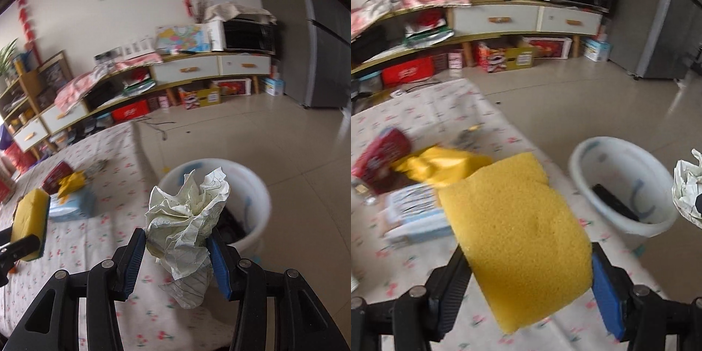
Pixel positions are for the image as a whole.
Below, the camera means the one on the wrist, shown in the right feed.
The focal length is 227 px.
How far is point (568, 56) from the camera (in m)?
1.370
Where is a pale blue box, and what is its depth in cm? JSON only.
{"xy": [416, 213], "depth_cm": 18.5}
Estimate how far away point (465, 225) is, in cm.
10.5
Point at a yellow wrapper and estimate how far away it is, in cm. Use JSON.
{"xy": [439, 167], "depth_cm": 21.1}
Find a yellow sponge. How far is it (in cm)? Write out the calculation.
Location: (519, 231)
Edge pixels: (469, 263), (572, 212)
Span in pixels = √((572 − 469)² + (263 − 212)²) = 115 px
Physical span ≈ 5.6 cm
Depth = focal length × physical span / span in pixels = 227 × 5.6 / 115 = 11.1 cm
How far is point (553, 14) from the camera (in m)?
1.007
